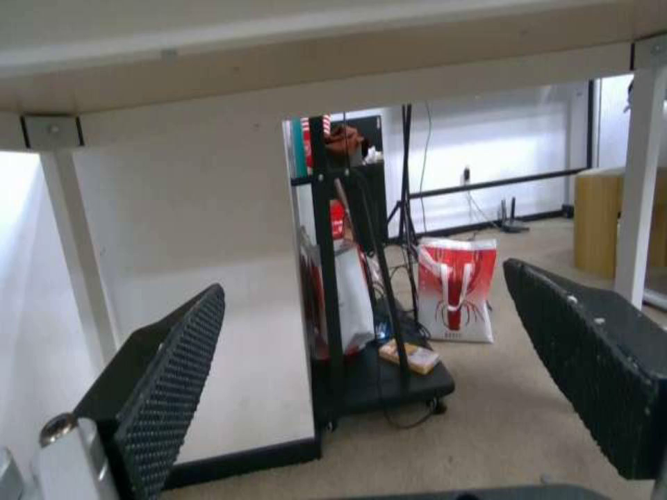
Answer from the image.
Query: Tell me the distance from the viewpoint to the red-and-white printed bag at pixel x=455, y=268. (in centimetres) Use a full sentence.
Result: The distance from the camera to the red-and-white printed bag at pixel x=455, y=268 is 135 centimetres.
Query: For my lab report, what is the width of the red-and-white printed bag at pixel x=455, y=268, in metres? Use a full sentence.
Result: The real width of the red-and-white printed bag at pixel x=455, y=268 is roughly 0.27 metres.
